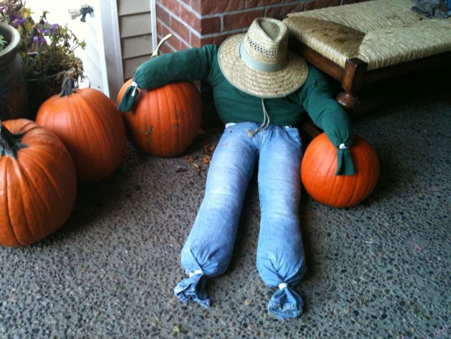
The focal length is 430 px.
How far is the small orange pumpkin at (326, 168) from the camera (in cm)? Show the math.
Edge pixels: (300, 170), (379, 170)
True size ≈ 30.9 cm
Size in the image = 379 − 300 = 79 px
Depth = focal length × true size ÷ size in the image = 430 × 30.9 ÷ 79 = 168.2 cm
